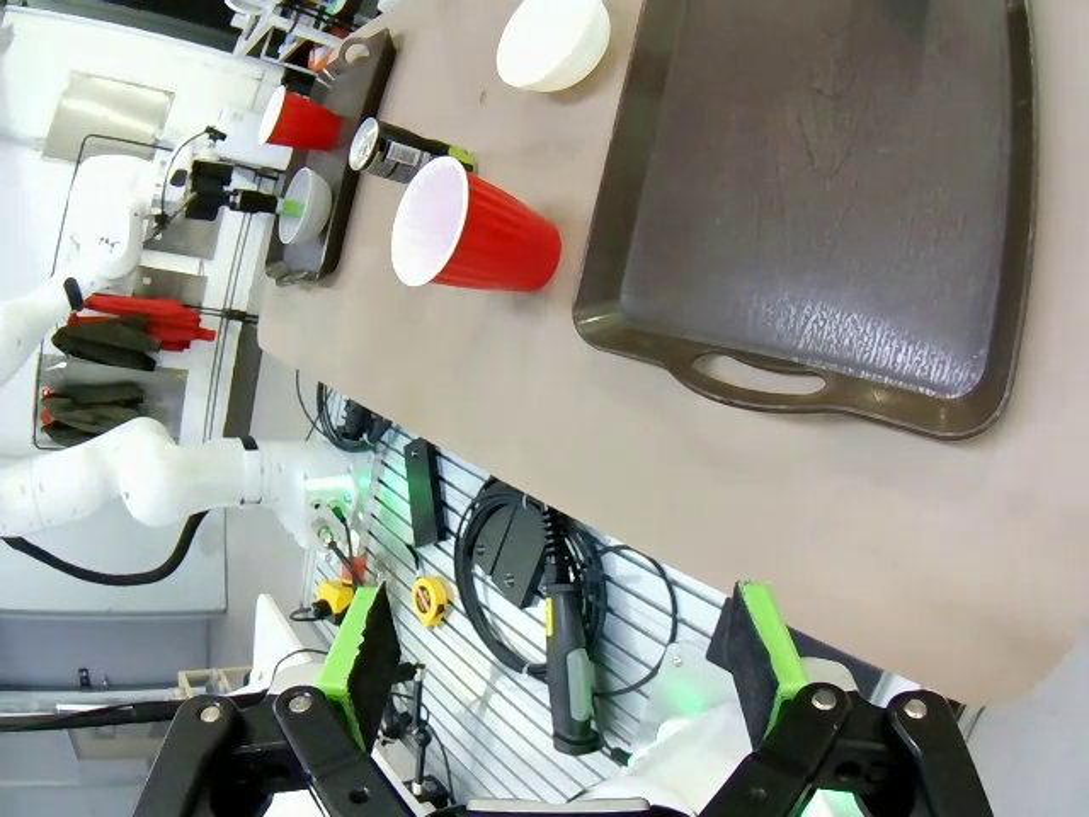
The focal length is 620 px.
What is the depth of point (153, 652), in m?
4.114
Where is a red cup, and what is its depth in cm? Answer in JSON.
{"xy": [463, 234], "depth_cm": 39.8}
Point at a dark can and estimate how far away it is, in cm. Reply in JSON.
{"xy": [387, 152], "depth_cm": 50.6}
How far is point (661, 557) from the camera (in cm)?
39.3
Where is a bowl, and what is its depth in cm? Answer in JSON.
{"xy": [553, 41], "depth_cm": 43.6}
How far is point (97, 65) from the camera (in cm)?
246.0
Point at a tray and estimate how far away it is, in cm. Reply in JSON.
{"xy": [819, 196], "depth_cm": 32.1}
